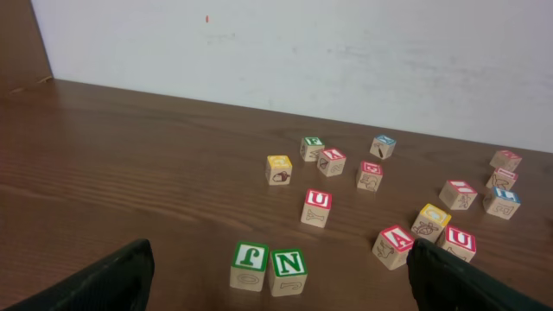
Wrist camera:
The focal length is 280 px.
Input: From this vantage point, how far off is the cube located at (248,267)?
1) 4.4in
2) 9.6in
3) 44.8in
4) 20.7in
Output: 2
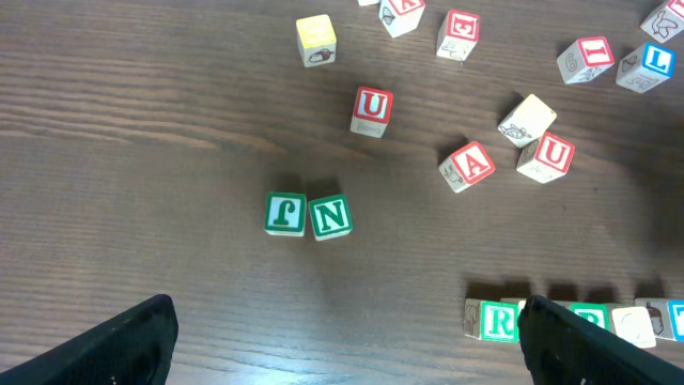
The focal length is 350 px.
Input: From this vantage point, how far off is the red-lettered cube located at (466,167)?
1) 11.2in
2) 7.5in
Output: 1
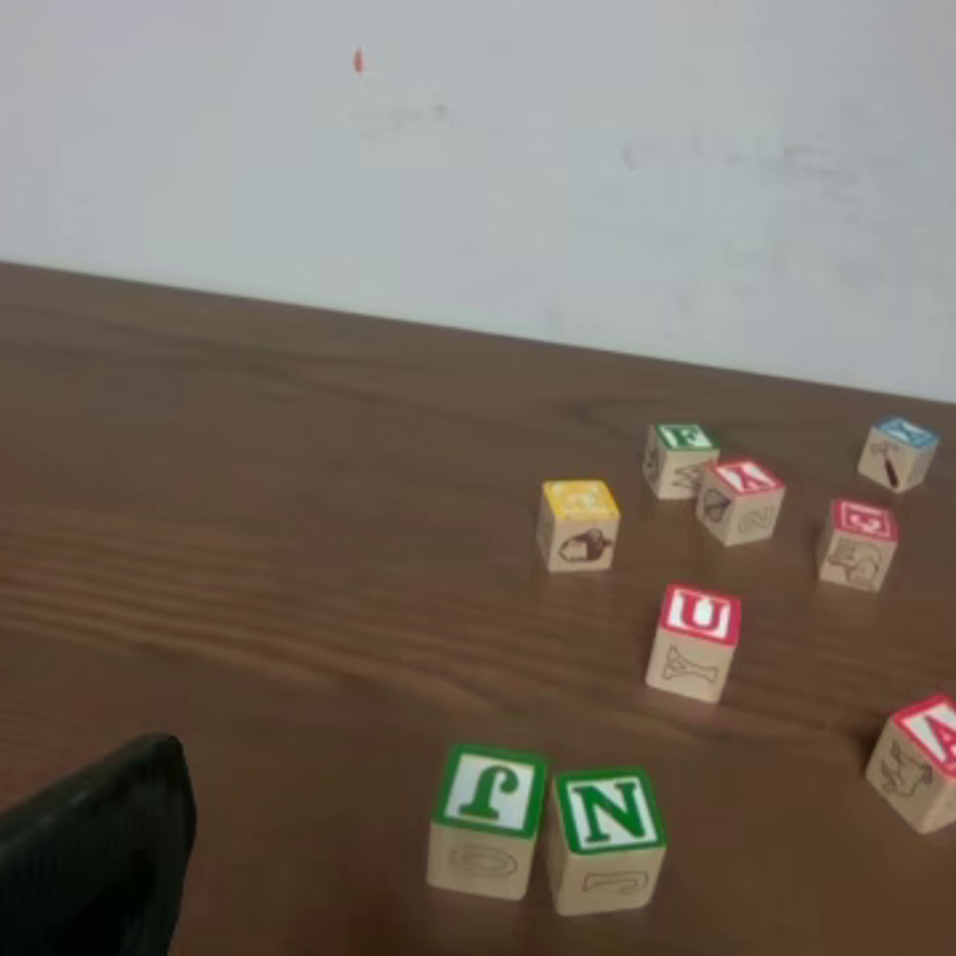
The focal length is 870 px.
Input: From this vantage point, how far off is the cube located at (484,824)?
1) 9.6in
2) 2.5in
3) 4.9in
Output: 1
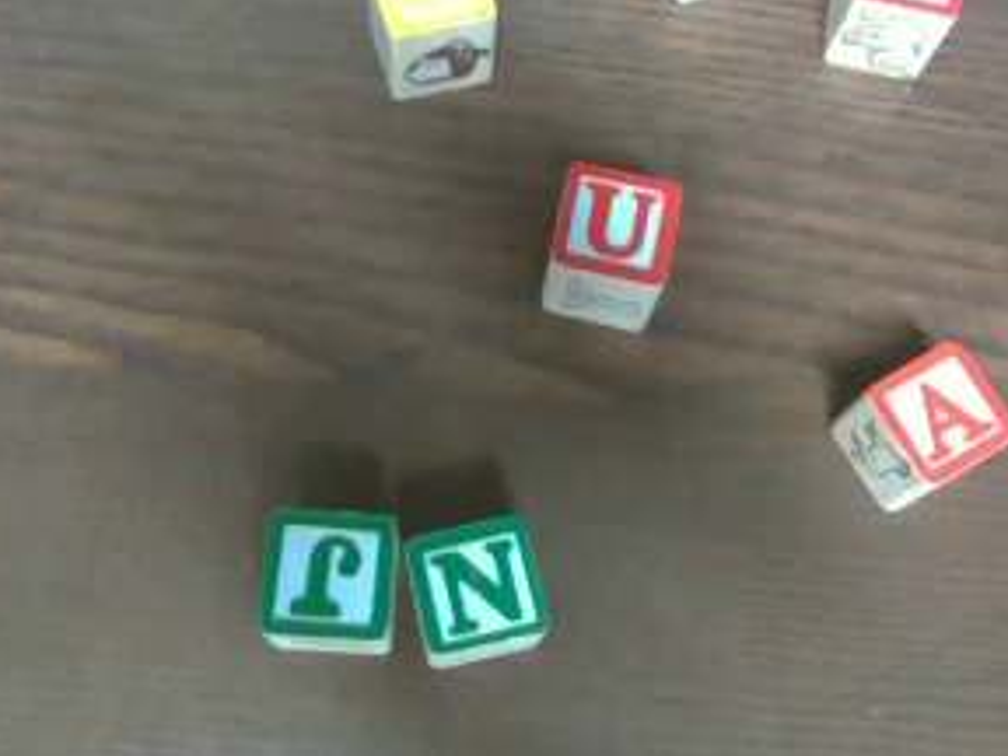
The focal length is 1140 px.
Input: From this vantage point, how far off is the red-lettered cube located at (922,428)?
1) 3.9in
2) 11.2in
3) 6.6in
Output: 2
